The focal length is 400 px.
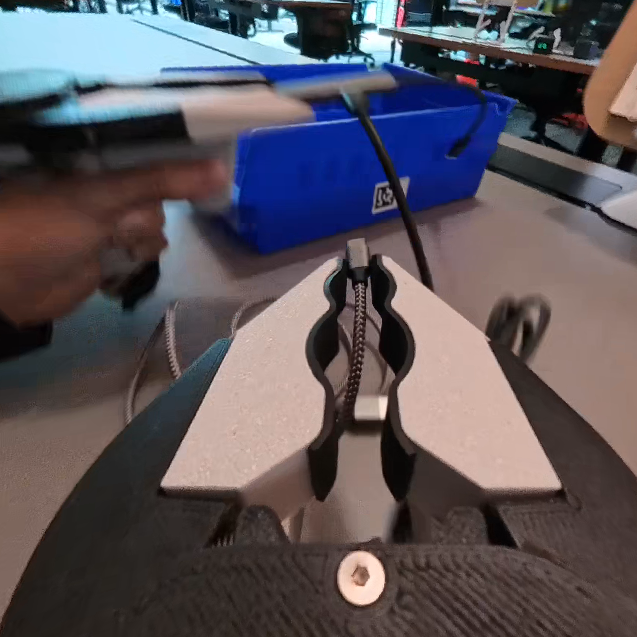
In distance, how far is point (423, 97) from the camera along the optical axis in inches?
18.07

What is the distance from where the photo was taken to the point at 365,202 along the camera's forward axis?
0.352 meters

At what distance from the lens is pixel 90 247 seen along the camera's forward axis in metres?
0.203

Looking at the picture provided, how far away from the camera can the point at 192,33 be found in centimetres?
117.8

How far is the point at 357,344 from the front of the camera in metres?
0.137

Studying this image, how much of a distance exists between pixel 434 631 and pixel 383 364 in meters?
0.203

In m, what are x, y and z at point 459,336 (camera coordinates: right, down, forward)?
(0.034, 0.004, 0.092)

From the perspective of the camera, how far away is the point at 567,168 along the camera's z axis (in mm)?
516

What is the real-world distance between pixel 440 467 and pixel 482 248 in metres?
0.327

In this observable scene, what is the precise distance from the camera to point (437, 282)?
1.019 ft

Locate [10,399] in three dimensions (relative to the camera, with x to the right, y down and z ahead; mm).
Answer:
(-156, 40, 230)

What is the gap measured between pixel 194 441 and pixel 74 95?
0.198 metres

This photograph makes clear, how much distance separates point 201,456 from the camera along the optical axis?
0.237 ft

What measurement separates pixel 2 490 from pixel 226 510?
18.1 centimetres

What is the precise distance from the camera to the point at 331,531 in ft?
0.578

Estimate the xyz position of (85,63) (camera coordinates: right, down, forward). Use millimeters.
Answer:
(-429, -485, 785)
